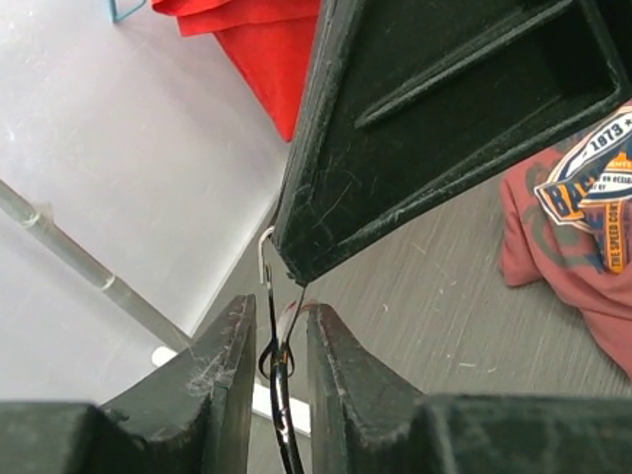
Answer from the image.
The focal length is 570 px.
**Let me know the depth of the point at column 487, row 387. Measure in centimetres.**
About 57.9 centimetres

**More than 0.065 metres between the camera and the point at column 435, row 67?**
Yes

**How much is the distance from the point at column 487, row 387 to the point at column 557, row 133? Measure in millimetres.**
About 501 millimetres

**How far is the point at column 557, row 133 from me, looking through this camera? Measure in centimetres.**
About 12.4 centimetres

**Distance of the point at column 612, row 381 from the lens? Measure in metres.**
About 0.522 metres

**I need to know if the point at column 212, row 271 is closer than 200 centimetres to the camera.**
Yes

